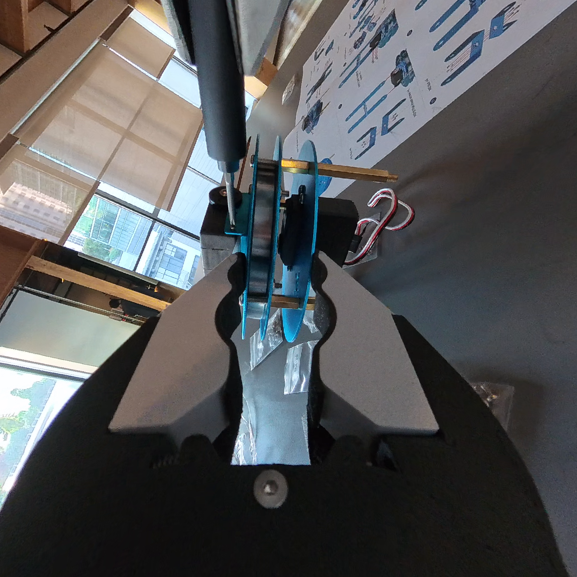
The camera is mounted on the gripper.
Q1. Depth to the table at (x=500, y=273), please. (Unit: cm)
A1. 14.7 centimeters.

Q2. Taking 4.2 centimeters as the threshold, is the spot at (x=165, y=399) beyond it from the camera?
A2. Yes.

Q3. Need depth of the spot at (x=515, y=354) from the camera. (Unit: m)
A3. 0.131 meters.

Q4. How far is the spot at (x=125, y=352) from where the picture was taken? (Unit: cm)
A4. 8.0 centimeters.

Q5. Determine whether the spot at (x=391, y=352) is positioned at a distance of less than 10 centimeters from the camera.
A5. Yes.

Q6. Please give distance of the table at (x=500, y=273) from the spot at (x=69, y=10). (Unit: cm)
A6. 619.4 centimeters.

